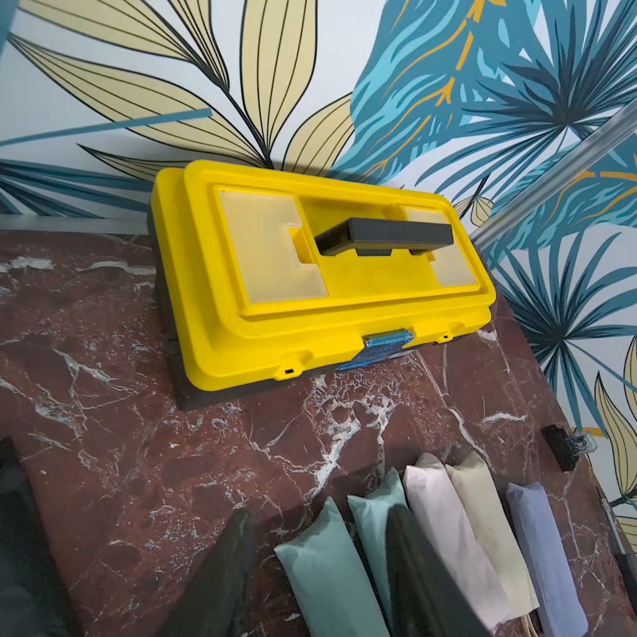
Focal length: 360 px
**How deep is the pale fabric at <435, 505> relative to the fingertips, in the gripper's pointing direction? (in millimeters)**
219 mm from the fingertips.

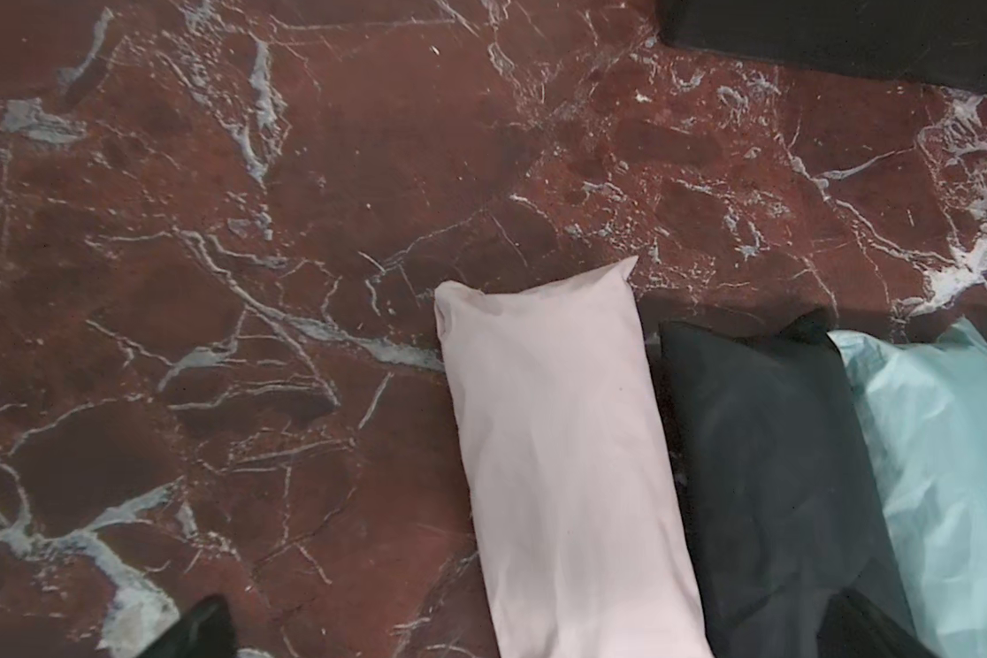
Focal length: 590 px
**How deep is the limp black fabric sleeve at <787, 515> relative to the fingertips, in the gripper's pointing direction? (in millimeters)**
80 mm from the fingertips.

